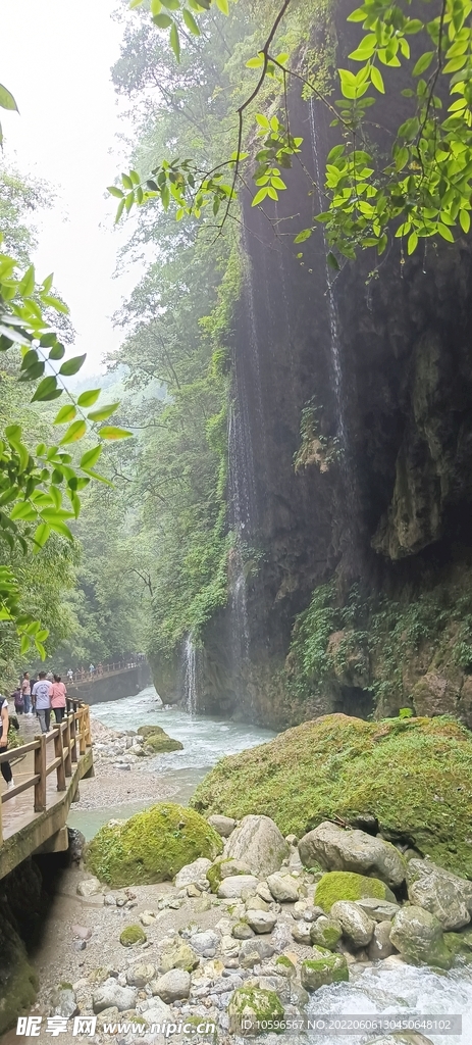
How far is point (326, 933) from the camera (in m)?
4.855
